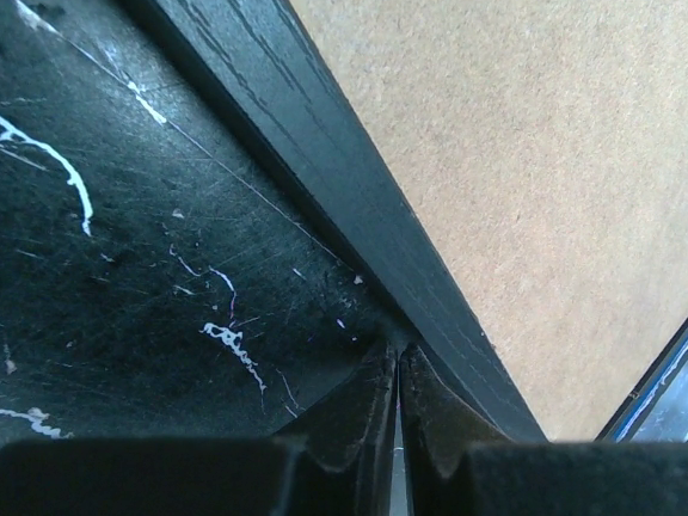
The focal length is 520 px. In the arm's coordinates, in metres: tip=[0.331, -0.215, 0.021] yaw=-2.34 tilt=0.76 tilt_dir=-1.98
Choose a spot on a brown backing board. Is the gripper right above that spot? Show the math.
Brown backing board: at (594, 126)
Spot straight below the gripper: (391, 343)
Error right in the image: about 0.066 m
Error up in the image: about 0.053 m
Image right, in the arm's axes = (cos(yaw), sin(yaw)) = (cos(-2.34), sin(-2.34)) = (-0.696, -0.718)
Image up, in the arm's axes = (-sin(yaw), cos(yaw)) = (0.718, -0.696)
Move = error right * image right + error up * image up = 0.066 * (-0.696, -0.718) + 0.053 * (0.718, -0.696) = (-0.008, -0.084) m
Target = tip + move = (0.331, -0.215) + (-0.008, -0.084) = (0.323, -0.299) m
Length of the move = sqrt((-0.008)^2 + (-0.084)^2) = 0.084 m
Lined up (within 0.02 m)? 0.084 >= 0.02, so no
